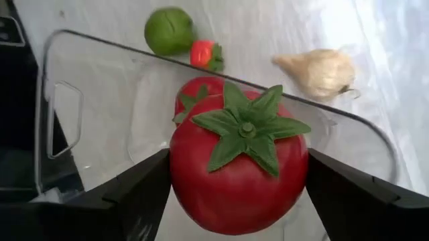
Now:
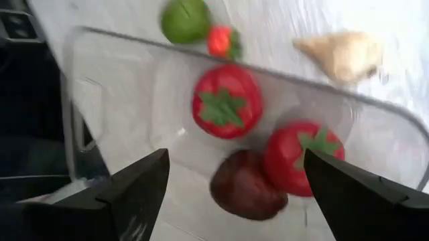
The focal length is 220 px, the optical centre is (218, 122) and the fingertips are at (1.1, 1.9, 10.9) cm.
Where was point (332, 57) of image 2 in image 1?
[307, 73]
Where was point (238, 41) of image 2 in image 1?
[219, 54]
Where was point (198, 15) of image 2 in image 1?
[182, 27]
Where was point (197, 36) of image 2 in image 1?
[179, 47]
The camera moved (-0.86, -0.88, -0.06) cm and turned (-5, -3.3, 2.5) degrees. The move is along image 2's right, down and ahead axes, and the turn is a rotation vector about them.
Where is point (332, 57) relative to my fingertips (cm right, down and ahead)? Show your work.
Match in image 1: (307, 73)
Lens distortion: small
Without the rotation = (307, 73) rotated by (5, 3.3, -2.5) degrees = (322, 46)
Parallax in y = 46 - 57 = -11 px
Pixels from centre = 46 - 122 = -76 px
Depth = (focal length * move down - pixels from centre * move ahead) / parallax = (220 * (-0.88) - (-76) * (-0.06)) / (-11) = (-193.6 - 4.56) / (-11) = -198.16 / (-11) = 18.0 cm
Right of the camera = (x - centre x) * depth / focal length = (332 - 218) * 18.0 / 220 = 9.3 cm
Down from the camera = (y - centre y) * depth / focal length = (57 - 122) * 18.0 / 220 = -5.3 cm
From the fingertips = (right, down, depth) - fingertips = (9.3, -5.3, 18.0) - (1.1, 1.9, 10.9) = (8.2, -7.2, 7.1) cm
Between the fingers? no
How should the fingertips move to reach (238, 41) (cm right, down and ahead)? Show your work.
Match in image 1: (219, 54)
Lens distortion: small, but there's too little parallax to triangulate reliably
Estimated depth: about 21.1 cm
Right of the camera = (x - centre x) * depth / focal length = (238 - 218) * 21.1 / 220 = 1.9 cm
Down from the camera = (y - centre y) * depth / focal length = (41 - 122) * 21.1 / 220 = -7.8 cm
From the fingertips = (right, down, depth) - fingertips = (1.9, -7.8, 21.1) - (1.1, 1.9, 10.9) = (0.8, -9.7, 10.2) cm
Between the fingers? no
